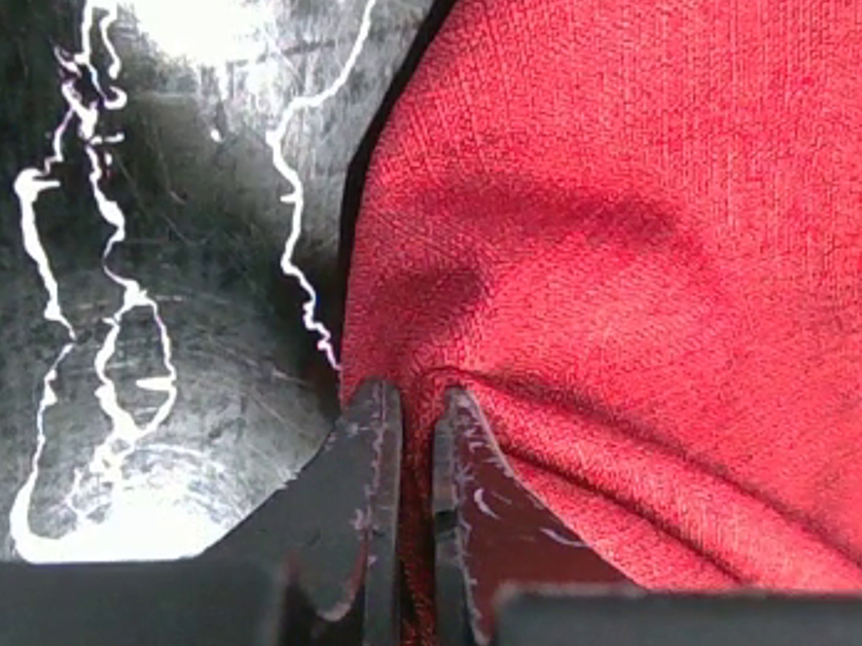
Input: what's the side-to-side gap from the fingers to the napkin at pixel (684,172)
(a) 4 cm left
(b) 4 cm right
Output: b
Input: would 2 cm of forward travel leave the gripper short of the napkin at pixel (684,172)
(a) Yes
(b) No
Output: a
